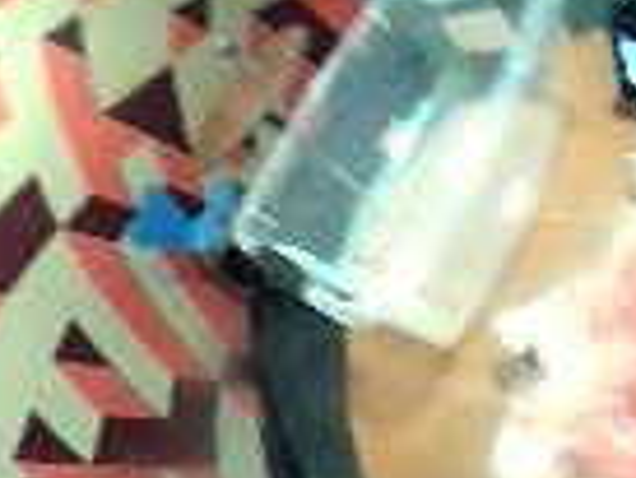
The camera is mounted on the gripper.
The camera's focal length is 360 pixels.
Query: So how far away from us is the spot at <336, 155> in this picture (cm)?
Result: 53.0 centimeters, roughly.
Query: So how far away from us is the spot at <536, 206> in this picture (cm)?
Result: 38.8 centimeters, roughly.
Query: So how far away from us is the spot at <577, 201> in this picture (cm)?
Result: 35.3 centimeters, roughly.
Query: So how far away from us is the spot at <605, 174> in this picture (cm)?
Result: 34.1 centimeters, roughly.
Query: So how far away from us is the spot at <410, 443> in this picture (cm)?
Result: 36.2 centimeters, roughly.
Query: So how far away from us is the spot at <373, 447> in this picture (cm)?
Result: 39.0 centimeters, roughly.
